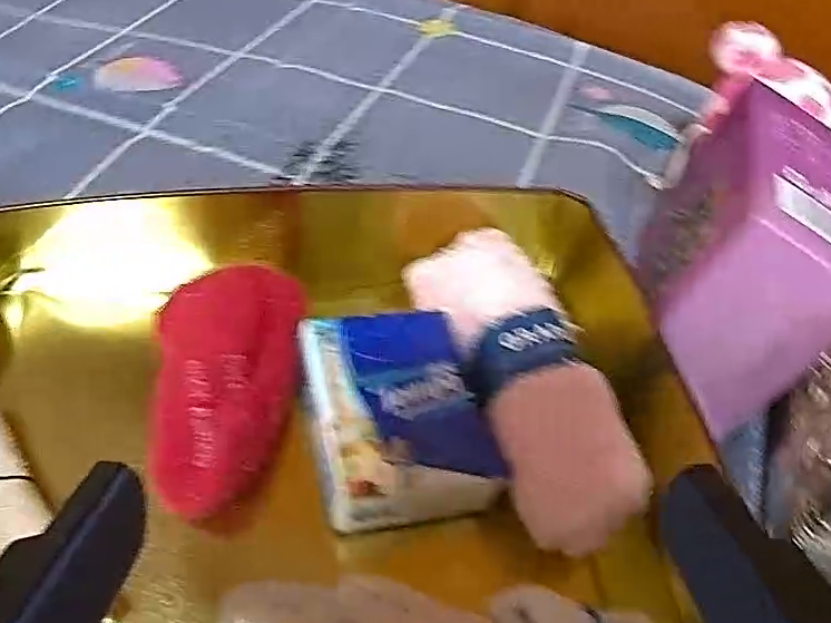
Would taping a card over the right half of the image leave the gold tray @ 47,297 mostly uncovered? Yes
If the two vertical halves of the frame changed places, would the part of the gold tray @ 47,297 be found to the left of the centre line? No
